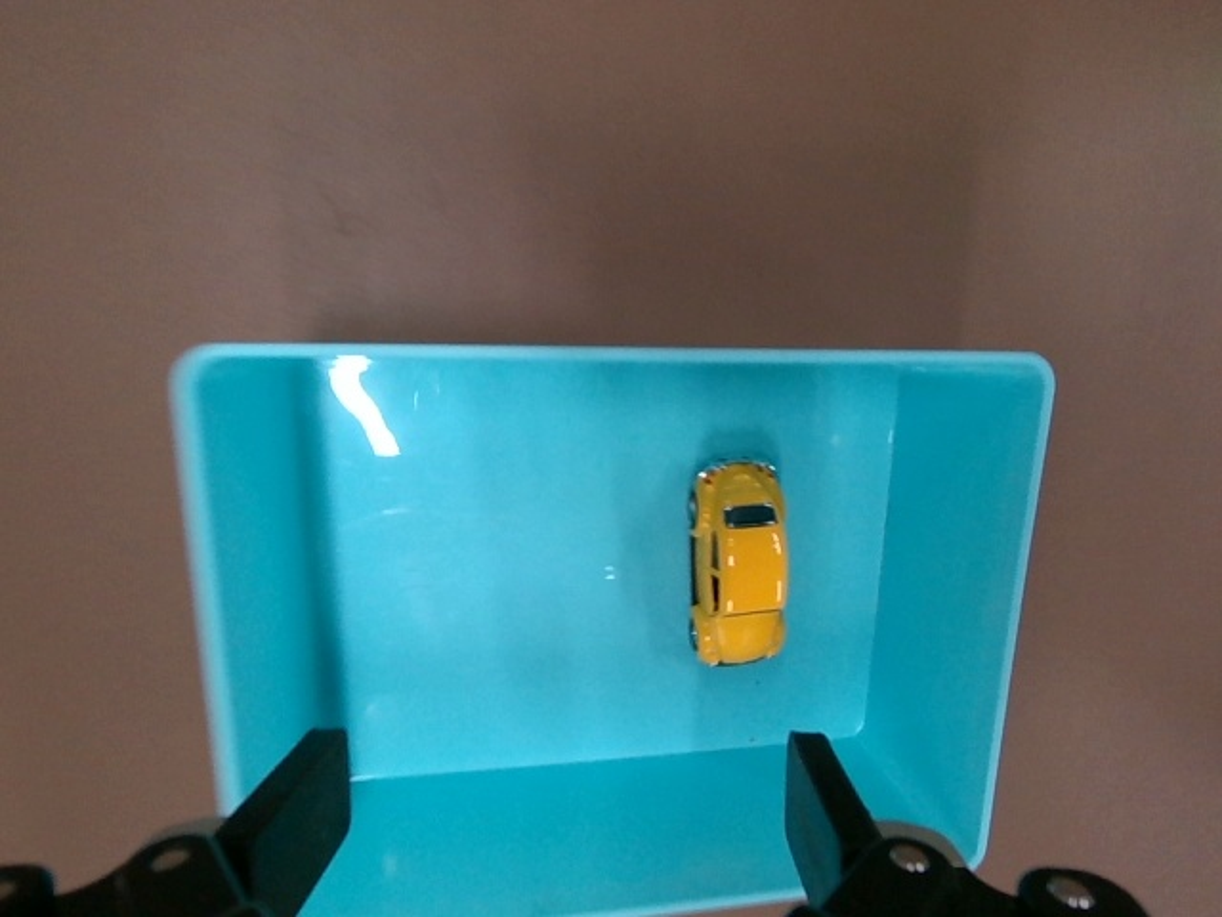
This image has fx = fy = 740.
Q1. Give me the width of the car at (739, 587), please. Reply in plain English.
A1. Maybe 4.3 centimetres.

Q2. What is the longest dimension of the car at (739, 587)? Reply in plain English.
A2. Around 9.5 centimetres, longest side.

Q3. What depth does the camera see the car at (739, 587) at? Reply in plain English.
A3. The car at (739, 587) sits about 33.7 centimetres away.

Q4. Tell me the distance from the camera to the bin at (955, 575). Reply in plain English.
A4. About 34.1 centimetres.

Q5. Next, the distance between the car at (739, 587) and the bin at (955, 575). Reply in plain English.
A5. My estimate is 10.1 centimetres.

